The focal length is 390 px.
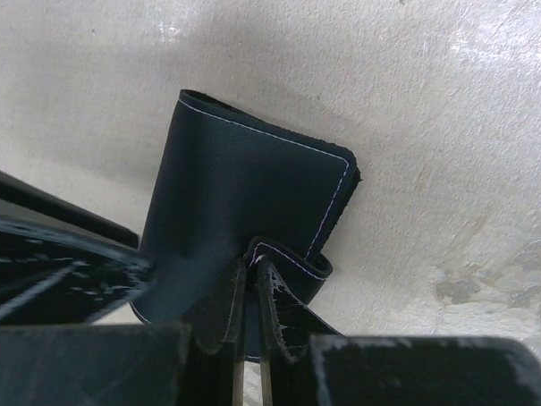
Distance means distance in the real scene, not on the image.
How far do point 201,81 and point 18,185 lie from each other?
8.0 cm

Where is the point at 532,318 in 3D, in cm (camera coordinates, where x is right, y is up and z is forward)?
(10.2, -4.5, 15.2)

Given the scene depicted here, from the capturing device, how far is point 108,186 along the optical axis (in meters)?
0.194

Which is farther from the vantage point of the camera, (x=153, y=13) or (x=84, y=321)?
(x=153, y=13)

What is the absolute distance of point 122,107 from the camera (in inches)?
6.96

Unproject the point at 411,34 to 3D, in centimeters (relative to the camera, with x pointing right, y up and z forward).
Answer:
(4.8, 5.8, 13.4)

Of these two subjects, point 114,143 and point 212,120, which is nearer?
point 212,120

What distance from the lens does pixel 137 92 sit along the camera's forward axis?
0.172 metres

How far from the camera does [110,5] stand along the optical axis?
0.534 feet

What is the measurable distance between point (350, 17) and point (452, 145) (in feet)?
0.191

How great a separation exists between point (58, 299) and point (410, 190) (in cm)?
12.8

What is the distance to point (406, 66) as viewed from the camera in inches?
5.41

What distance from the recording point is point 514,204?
141mm

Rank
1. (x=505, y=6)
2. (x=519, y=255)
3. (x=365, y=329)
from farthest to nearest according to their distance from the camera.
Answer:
(x=365, y=329) > (x=519, y=255) > (x=505, y=6)

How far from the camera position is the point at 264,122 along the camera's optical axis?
148 millimetres

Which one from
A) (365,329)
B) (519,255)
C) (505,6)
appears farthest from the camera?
(365,329)

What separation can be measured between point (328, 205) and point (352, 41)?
6.0 cm

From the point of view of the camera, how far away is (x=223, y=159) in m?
0.151

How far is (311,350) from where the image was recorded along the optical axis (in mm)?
32

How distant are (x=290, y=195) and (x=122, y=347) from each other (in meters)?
0.121

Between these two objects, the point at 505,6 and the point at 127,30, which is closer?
the point at 505,6

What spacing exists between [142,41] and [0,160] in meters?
0.117

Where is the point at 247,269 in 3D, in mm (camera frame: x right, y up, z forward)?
(-8, -24, 137)
